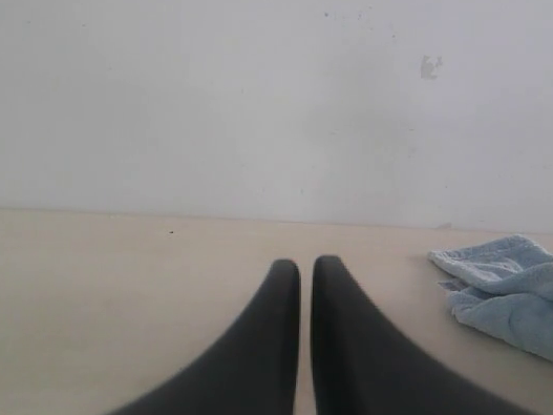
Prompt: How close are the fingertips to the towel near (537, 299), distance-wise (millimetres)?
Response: 412

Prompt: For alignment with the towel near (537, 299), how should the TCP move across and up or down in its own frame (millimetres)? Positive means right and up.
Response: [207, -192]

